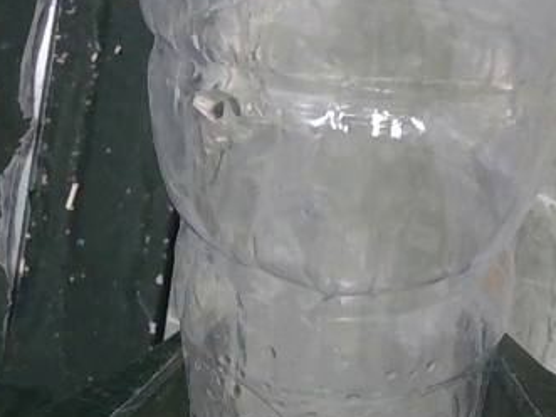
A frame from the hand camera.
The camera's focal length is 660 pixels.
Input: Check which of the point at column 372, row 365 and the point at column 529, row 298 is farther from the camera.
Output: point at column 529, row 298
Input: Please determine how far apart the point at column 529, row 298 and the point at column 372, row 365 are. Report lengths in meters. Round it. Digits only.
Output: 0.18
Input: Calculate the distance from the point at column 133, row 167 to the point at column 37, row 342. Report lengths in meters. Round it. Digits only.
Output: 0.08
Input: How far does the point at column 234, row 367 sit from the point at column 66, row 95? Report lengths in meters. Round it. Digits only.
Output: 0.21
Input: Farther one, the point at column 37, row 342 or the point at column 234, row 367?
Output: point at column 37, row 342
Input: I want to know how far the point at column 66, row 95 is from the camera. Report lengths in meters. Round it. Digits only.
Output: 0.30
